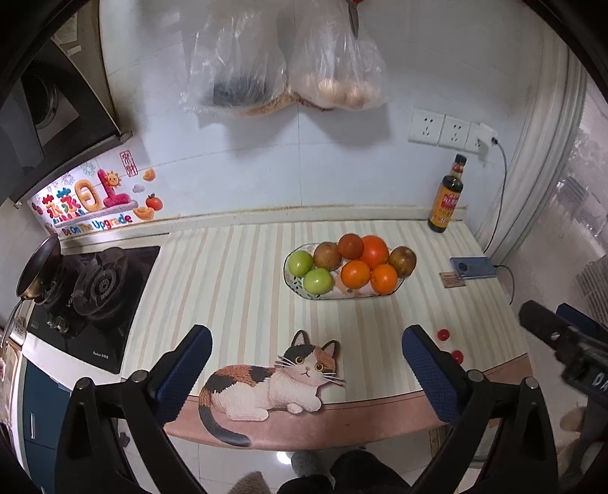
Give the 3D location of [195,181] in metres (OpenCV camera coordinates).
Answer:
(-0.289, -0.203, 0.539)

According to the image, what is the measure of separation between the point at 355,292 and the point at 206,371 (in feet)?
1.142

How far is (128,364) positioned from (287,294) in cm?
41.7

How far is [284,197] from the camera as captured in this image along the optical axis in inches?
23.71

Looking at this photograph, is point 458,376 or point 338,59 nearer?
point 458,376

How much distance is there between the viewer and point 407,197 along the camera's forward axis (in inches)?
23.88

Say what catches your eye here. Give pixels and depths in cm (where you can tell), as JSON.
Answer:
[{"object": "glass dish", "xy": [300, 283]}, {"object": "sauce bottle", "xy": [447, 198], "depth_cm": 52.7}]

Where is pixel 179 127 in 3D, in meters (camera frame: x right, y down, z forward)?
(-0.290, -0.302, 0.418)

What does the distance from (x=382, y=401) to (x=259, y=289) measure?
34.6 centimetres

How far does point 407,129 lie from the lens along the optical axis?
0.449 meters

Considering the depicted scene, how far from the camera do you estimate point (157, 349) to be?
407 mm

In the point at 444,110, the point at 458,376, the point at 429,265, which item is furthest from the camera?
the point at 429,265

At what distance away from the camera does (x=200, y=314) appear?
0.466 m

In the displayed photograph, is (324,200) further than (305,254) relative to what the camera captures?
Yes

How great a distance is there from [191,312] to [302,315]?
0.823 feet

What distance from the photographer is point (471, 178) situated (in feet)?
1.772

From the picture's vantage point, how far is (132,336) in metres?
0.420

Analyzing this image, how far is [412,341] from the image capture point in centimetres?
9.4
